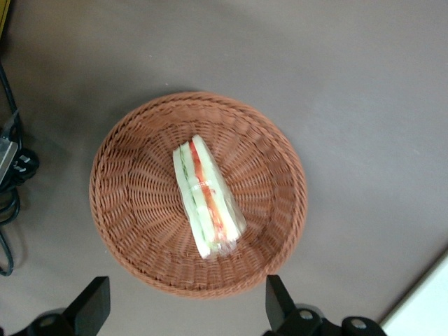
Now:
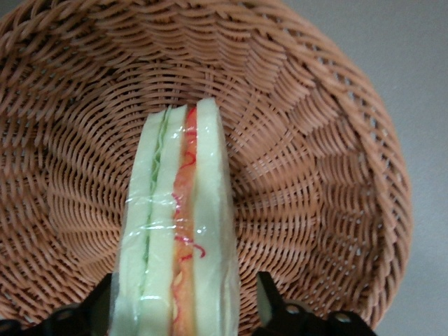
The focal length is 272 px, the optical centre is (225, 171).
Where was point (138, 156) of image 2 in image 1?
[176, 169]
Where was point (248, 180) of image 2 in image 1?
[227, 164]
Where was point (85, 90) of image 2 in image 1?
[139, 152]
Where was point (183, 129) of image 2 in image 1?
[190, 152]
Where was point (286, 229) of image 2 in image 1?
[255, 182]
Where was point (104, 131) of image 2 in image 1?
[153, 167]
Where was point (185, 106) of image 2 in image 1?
[187, 142]
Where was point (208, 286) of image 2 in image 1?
[220, 201]
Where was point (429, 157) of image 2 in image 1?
[307, 123]
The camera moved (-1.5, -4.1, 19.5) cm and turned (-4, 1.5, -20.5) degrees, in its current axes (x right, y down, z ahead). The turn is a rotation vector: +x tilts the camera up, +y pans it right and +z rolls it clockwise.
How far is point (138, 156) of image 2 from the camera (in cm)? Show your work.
In image 1: (176, 169)
Lens distortion: small
Corrected for the turn = (176, 169) rotated by (4, -1.5, 20.5) degrees = (176, 132)
Shift in x = 176 − 138 = 38 px
Pixels from centre = 176 − 225 = -49 px
Depth = (focal length × move right − pixels from centre × move ahead) / shift = (272 × (-1.5) − (-49) × 19.5) / 38 = (-408 − (-955.5)) / 38 = 547.5 / 38 = 14.4 cm
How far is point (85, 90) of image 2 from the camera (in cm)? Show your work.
In image 1: (139, 152)
Lens distortion: small
Corrected for the turn = (139, 152) rotated by (4, -1.5, 20.5) degrees = (146, 102)
Shift in x = 146 − 85 = 61 px
Pixels from centre = 146 − 225 = -79 px
Depth = (focal length × move right − pixels from centre × move ahead) / shift = (272 × (-1.5) − (-79) × 19.5) / 61 = (-408 − (-1540.5)) / 61 = 1132.5 / 61 = 18.6 cm
